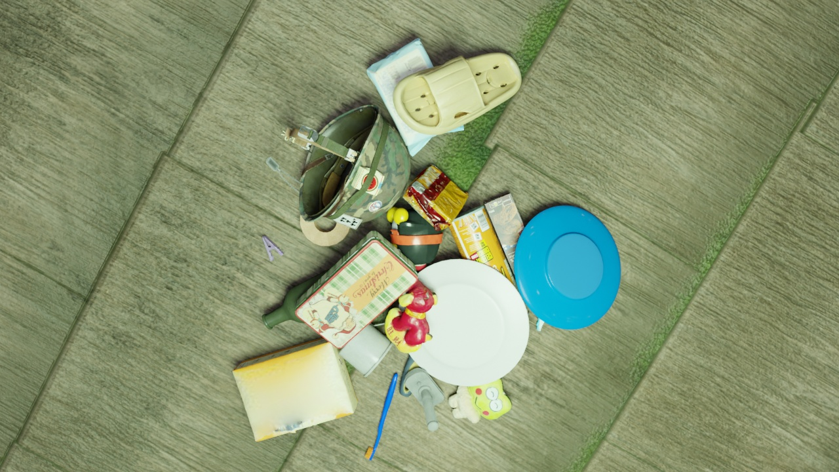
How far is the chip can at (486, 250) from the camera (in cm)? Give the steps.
Edge pixels: (479, 206), (513, 285)
Physical size parallel to the image plane ≈ 15.7 cm
Size in pixels = sqrt((513 - 479)^2 + (285 - 206)^2) = 86 px
Focal length ≈ 600 px
Distance = focal length * physical size / size in pixels = 600 * 15.7 / 86 = 109.5 cm
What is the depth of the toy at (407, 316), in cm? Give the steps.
Edge pixels: (388, 339), (436, 295)
Physical size parallel to the image plane ≈ 11.5 cm
Size in pixels = sqrt((436 - 388)^2 + (339 - 295)^2) = 65 px
Distance = focal length * physical size / size in pixels = 600 * 11.5 / 65 = 106.2 cm
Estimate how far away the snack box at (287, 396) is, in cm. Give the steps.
Edge pixels: (243, 405), (348, 372)
Physical size parallel to the image plane ≈ 20.6 cm
Size in pixels = sqrt((348 - 243)^2 + (405 - 372)^2) = 110 px
Distance = focal length * physical size / size in pixels = 600 * 20.6 / 110 = 112.4 cm
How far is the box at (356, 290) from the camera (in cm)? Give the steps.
Edge pixels: (313, 329), (398, 250)
Physical size parallel to the image plane ≈ 20.2 cm
Size in pixels = sqrt((398 - 313)^2 + (329 - 250)^2) = 116 px
Distance = focal length * physical size / size in pixels = 600 * 20.2 / 116 = 104.5 cm
